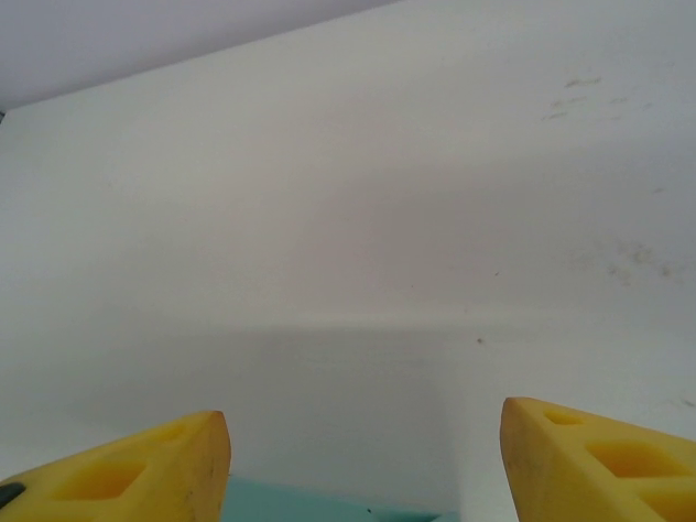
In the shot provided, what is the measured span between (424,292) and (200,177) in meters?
0.247

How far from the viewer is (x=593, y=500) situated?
5.8 centimetres

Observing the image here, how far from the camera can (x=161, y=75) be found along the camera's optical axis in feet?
1.647

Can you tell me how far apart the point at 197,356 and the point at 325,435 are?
4.78 inches

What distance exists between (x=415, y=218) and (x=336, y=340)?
0.101 metres

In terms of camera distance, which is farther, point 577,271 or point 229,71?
point 229,71

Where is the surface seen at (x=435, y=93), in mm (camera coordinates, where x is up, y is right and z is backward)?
(134, 70, -341)

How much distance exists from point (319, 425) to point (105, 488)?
207 millimetres

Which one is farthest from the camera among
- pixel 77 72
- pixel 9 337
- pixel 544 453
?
pixel 77 72

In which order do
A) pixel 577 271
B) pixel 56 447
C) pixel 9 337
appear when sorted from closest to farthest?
pixel 577 271
pixel 56 447
pixel 9 337

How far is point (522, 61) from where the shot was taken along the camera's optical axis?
32.2cm

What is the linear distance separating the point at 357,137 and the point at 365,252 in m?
0.107

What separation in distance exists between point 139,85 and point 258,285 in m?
0.345

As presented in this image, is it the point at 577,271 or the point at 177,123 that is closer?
the point at 577,271

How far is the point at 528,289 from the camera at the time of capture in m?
0.255

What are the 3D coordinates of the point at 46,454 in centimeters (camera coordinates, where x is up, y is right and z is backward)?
(-15.4, -24.0, -34.1)

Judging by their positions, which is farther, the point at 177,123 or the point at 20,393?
the point at 177,123

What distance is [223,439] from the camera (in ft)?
0.304

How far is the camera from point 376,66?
37.8 centimetres

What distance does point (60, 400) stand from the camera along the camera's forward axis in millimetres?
359

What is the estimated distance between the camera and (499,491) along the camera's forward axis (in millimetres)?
220

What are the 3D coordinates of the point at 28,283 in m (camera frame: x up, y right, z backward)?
(-0.023, -0.326, -0.437)

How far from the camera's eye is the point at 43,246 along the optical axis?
454 mm
